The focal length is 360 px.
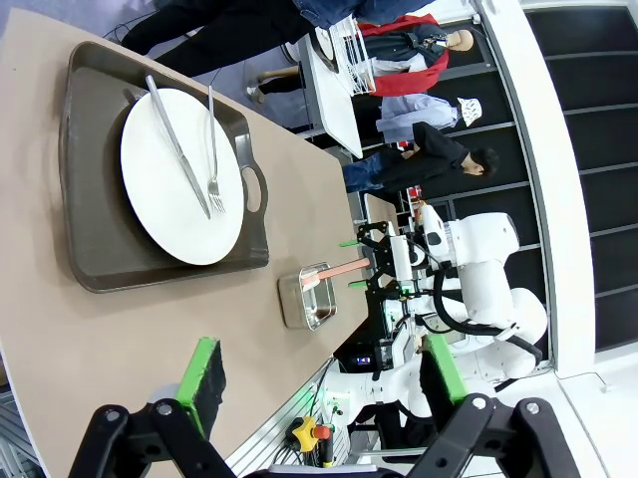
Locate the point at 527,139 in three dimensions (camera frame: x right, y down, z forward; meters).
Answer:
(2.190, -1.094, 3.243)

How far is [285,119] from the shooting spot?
3096mm

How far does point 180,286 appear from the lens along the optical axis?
1.511ft

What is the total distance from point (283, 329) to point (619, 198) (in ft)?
12.928

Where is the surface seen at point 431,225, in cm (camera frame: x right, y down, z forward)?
(19.7, -3.3, 61.3)

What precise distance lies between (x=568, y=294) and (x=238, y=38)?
3.704 metres

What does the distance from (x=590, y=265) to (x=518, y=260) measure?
824 millimetres

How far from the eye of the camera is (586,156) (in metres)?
2.966

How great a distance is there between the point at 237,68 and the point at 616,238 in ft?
12.940

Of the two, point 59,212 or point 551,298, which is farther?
point 551,298

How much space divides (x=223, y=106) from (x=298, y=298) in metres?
0.378

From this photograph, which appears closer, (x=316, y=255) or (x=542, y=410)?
(x=542, y=410)

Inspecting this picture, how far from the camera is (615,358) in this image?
2.695 meters

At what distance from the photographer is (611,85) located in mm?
2745

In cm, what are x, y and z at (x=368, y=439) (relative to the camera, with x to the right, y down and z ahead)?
(25.1, 98.0, 162.8)

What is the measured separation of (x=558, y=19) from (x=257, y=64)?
3438 mm

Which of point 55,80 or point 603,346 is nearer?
point 55,80

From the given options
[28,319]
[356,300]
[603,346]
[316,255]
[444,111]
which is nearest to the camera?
[28,319]

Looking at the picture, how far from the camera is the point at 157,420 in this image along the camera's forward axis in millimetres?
99

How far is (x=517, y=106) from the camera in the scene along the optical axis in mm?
3241

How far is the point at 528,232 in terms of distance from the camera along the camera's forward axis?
11.309 ft

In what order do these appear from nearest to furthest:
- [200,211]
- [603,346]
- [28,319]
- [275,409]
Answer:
[28,319] < [200,211] < [275,409] < [603,346]

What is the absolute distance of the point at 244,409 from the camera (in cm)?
52.6
